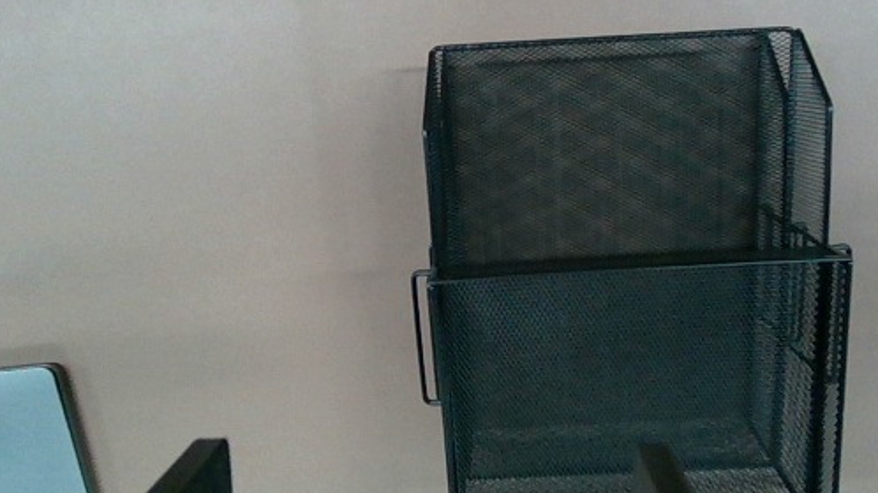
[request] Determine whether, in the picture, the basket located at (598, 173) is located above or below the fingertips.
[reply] Above.
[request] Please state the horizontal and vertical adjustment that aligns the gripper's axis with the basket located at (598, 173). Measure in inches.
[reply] right: 4.1, up: 1.8
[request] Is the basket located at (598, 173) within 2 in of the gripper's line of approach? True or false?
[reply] False.
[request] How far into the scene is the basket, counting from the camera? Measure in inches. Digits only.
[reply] 21.1
